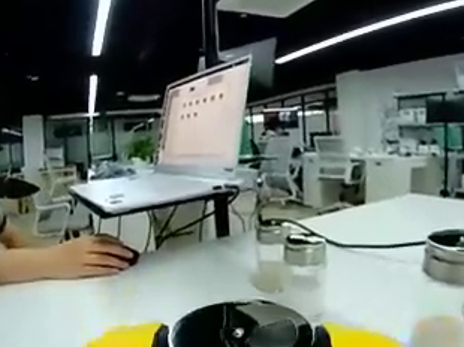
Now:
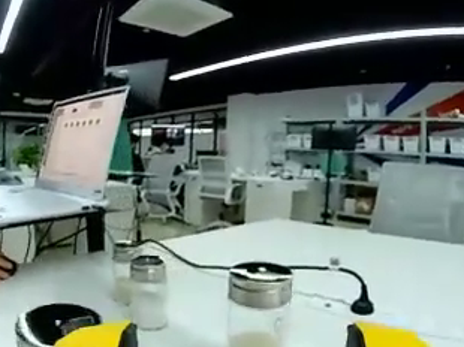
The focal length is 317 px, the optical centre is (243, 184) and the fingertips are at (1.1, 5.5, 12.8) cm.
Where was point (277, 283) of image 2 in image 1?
out of view
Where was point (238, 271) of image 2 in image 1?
[433, 240]
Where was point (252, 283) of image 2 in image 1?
[455, 254]
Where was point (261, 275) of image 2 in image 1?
[461, 246]
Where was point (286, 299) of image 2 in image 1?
out of view
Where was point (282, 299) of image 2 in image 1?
out of view
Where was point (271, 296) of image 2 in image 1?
out of view
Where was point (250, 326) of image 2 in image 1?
[439, 307]
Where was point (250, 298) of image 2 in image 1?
[454, 272]
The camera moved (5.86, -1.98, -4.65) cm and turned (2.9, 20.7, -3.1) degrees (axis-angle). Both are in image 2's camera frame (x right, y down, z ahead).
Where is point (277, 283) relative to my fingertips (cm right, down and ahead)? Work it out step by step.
Match in image 1: out of view, so can't triangulate
Estimated depth ≈ 24.1 cm
Right of the camera ≈ 2.7 cm
Down from the camera ≈ 7.9 cm
Offset = (right, down, depth) - fingertips = (2.7, 7.9, 24.1) - (1.1, 5.5, 12.8) = (1.6, 2.4, 11.3) cm
If I closed now, would that point be between the fingertips? no
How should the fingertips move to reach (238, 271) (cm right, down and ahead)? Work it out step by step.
Match in image 1: (433, 240)
Lens distortion: too large to triangulate
Estimated depth ≈ 25.9 cm
Right of the camera ≈ -0.4 cm
Down from the camera ≈ 7.3 cm
Offset = (right, down, depth) - fingertips = (-0.4, 7.3, 25.9) - (1.1, 5.5, 12.8) = (-1.5, 1.8, 13.1) cm
If I closed now, would that point be between the fingertips? no
